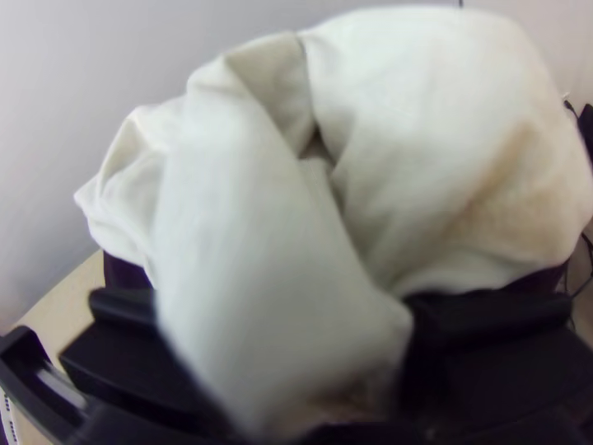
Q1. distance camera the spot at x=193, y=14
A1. 0.261 meters

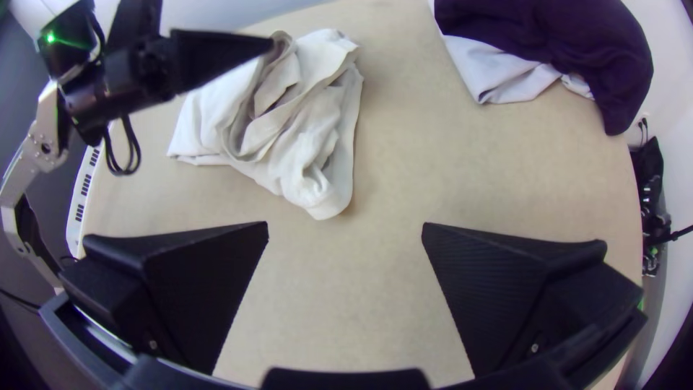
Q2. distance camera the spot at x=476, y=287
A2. 0.063 meters

